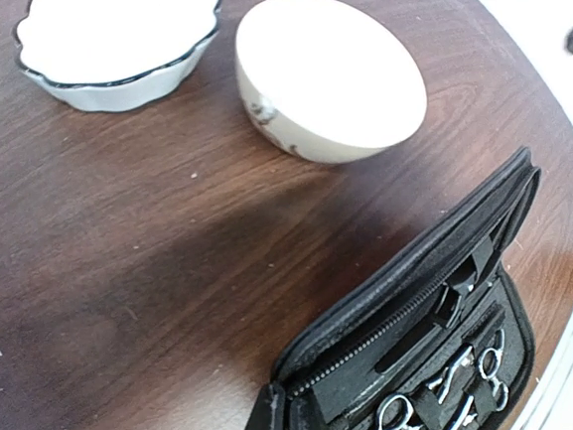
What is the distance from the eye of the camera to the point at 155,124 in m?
0.20

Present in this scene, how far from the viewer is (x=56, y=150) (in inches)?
6.81

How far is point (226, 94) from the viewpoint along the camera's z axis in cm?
22.1

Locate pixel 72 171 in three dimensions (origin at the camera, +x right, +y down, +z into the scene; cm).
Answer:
(-12.9, -2.7, 17.3)

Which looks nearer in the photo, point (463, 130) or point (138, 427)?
point (138, 427)

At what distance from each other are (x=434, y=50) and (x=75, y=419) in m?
0.45

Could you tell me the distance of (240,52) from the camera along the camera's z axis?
0.16 m

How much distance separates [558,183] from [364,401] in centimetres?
38.5

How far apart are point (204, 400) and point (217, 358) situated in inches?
1.02

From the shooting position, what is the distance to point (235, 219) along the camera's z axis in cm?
19.6

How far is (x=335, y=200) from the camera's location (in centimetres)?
22.0

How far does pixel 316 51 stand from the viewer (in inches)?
6.87

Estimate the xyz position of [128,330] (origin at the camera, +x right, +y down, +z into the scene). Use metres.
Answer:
(-0.085, 0.061, 0.159)

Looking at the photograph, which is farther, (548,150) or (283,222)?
(548,150)

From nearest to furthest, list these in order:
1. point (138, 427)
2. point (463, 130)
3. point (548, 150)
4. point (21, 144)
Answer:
point (138, 427)
point (21, 144)
point (463, 130)
point (548, 150)

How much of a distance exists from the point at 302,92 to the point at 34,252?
17.3 cm

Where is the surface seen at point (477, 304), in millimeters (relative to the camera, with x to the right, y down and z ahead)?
(146, 67, 221)

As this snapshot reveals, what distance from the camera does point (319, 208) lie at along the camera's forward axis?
21.5 centimetres

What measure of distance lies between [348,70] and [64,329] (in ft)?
0.70

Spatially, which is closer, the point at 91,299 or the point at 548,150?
the point at 91,299

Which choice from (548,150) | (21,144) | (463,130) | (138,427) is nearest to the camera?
(138,427)

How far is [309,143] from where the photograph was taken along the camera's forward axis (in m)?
0.17

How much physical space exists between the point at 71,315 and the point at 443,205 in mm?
272
